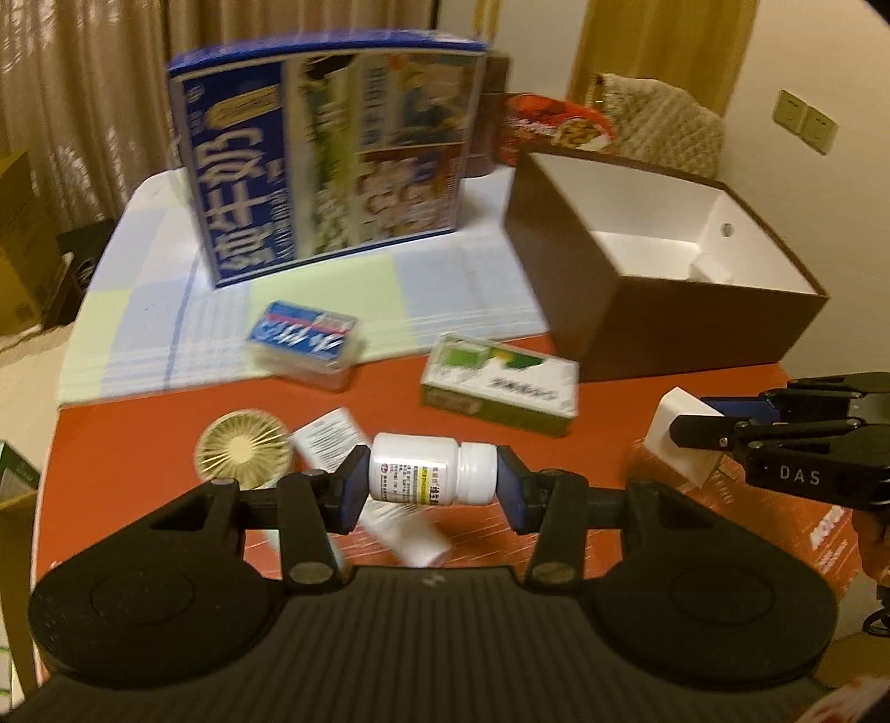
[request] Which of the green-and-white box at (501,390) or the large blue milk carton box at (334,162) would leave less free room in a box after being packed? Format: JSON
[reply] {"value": "the large blue milk carton box"}
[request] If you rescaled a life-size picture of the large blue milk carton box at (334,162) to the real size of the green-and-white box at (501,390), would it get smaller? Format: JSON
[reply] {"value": "yes"}
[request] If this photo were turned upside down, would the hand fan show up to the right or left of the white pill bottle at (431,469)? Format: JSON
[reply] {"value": "right"}
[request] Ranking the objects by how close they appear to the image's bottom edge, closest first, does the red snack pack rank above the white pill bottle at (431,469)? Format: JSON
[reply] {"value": "no"}
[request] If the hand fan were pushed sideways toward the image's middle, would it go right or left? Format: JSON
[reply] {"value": "right"}
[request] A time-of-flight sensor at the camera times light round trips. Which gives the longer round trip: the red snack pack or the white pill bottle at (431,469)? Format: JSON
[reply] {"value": "the red snack pack"}
